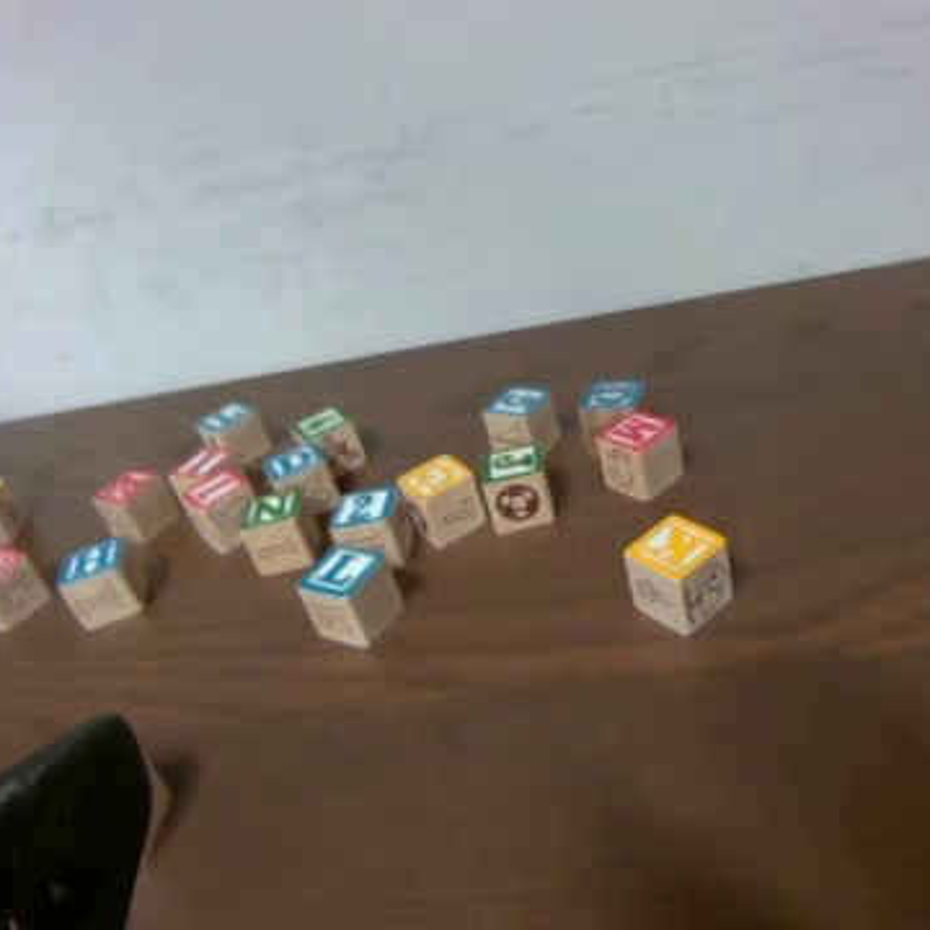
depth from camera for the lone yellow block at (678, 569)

about 315 millimeters

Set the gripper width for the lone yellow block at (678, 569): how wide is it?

about 46 millimeters

